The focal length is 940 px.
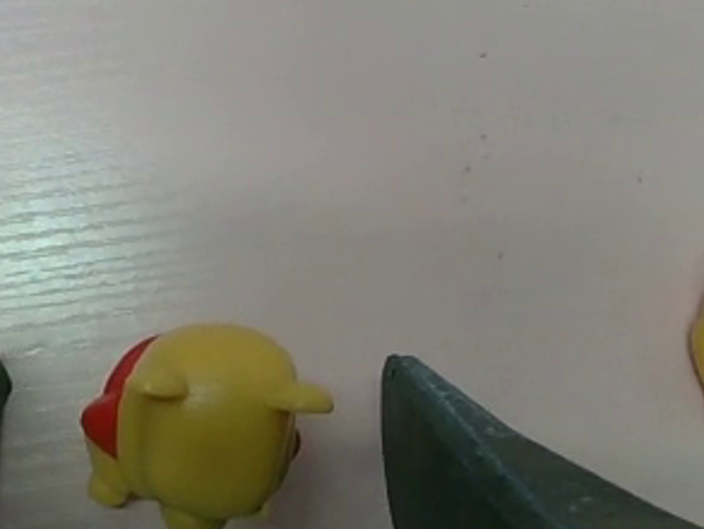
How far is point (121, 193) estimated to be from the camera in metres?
0.157

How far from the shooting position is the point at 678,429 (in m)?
0.176

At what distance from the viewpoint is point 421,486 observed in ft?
0.397

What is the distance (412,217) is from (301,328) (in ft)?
0.093

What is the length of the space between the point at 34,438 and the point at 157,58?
6.9 centimetres

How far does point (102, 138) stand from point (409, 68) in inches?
2.25

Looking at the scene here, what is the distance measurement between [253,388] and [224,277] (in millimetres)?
48

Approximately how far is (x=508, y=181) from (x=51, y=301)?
0.084m

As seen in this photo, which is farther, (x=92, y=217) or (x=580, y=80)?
(x=580, y=80)

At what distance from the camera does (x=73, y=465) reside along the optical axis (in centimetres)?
14.8

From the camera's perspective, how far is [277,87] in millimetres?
167

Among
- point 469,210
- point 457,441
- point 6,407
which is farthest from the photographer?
point 469,210

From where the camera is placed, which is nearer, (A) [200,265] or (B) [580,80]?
(A) [200,265]

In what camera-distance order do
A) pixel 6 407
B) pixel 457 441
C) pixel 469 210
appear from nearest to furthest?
pixel 457 441 < pixel 6 407 < pixel 469 210

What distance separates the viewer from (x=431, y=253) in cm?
16.9

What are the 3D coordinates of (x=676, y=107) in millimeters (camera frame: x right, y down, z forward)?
(60, -30, 186)

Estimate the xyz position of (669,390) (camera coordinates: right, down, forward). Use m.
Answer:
(0.056, 0.022, 0.177)

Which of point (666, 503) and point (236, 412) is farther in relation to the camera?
point (666, 503)

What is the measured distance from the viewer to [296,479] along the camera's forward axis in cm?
15.7

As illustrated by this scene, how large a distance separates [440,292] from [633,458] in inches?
1.76

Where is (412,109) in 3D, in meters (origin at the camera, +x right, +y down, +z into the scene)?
(0.010, -0.028, 0.173)

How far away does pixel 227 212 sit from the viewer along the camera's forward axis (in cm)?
16.1

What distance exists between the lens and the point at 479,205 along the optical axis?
173 millimetres
